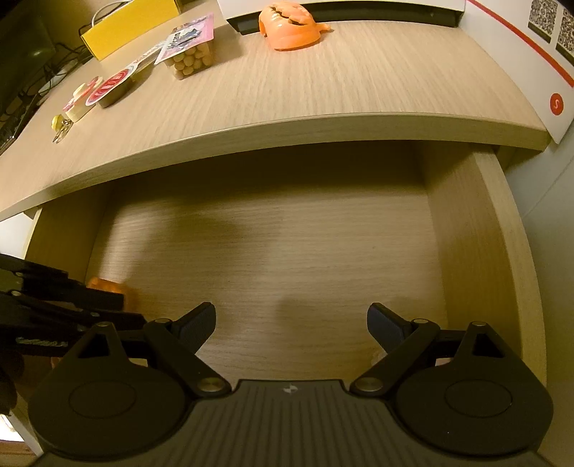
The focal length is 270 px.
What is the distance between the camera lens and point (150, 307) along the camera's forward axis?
0.725ft

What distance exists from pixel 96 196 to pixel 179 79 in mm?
209

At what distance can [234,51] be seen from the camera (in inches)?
6.67

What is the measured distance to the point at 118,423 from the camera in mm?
37

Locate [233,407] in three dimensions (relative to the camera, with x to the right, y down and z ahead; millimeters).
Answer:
(-13, 34, 49)

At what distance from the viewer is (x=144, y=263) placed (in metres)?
0.240

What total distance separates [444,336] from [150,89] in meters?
0.251

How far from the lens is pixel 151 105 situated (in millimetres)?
160

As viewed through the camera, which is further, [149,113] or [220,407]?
[149,113]

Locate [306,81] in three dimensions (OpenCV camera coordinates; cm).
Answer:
(0.7, -9.5, 13.4)

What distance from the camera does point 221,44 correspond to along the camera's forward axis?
181 millimetres

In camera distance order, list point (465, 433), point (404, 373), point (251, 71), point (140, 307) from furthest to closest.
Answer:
point (140, 307), point (251, 71), point (404, 373), point (465, 433)

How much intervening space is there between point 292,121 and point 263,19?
0.340 feet

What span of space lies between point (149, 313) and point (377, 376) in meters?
0.223

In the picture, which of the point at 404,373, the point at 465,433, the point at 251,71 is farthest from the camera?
the point at 251,71

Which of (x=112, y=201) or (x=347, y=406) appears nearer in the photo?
(x=347, y=406)

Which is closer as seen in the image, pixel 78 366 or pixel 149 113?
pixel 78 366

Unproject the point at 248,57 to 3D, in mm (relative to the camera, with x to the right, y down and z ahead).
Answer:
(-33, -138, 160)

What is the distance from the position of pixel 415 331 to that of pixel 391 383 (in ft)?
0.106

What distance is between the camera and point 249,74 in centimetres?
14.8

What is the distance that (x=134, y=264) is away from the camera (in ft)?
0.795

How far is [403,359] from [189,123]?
0.155 meters

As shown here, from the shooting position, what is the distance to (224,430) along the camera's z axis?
0.042 metres
